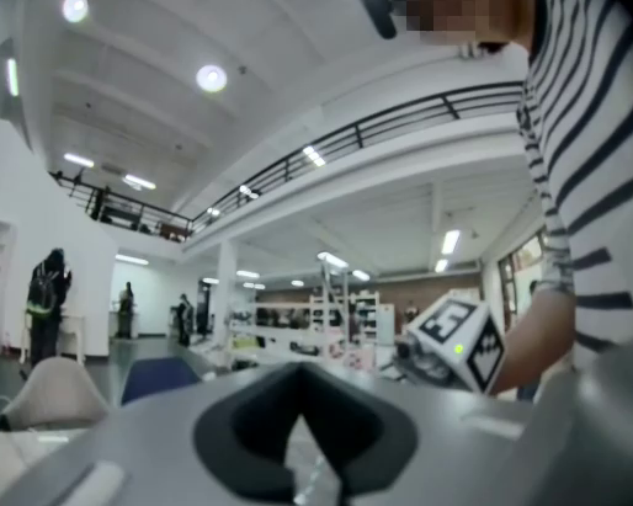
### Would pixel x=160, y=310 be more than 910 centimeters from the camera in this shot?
No.

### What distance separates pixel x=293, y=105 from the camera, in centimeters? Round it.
334 centimeters.

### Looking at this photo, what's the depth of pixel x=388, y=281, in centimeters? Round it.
656 centimeters.

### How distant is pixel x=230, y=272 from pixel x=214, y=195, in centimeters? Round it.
585 centimeters.

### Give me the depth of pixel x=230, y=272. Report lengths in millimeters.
3068 millimeters.

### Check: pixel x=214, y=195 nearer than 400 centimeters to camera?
No.

